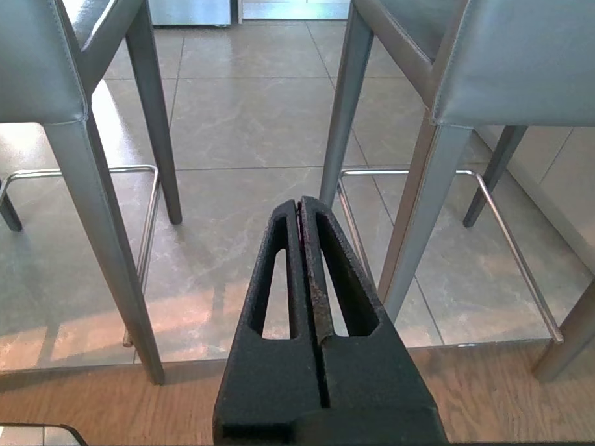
Depth check: is pixel [405, 104] in front of pixel [10, 65] from the camera's point of view?
A: No
B: Yes
A
Between pixel [288, 79] and pixel [109, 272], what's closest to the camera?
A: pixel [288, 79]
B: pixel [109, 272]
B
Estimate the real-world distance between pixel [405, 104] and pixel [337, 183].
A: 1.458 meters
B: 0.810 meters
B
What's the camera's distance to pixel [518, 417]?
A: 1.120 meters
B: 0.779 meters
B
Guess how far pixel [238, 18] is from the lens.
A: 2.104 meters
B: 4.459 meters
A
Next, the distance between pixel [109, 272] and pixel [238, 18].
A: 0.474 meters
B: 0.755 meters
C: 1.915 meters
D: 1.203 meters
C
Range to pixel [337, 183]?
A: 1.777 meters
B: 0.545 meters
C: 0.984 meters
C
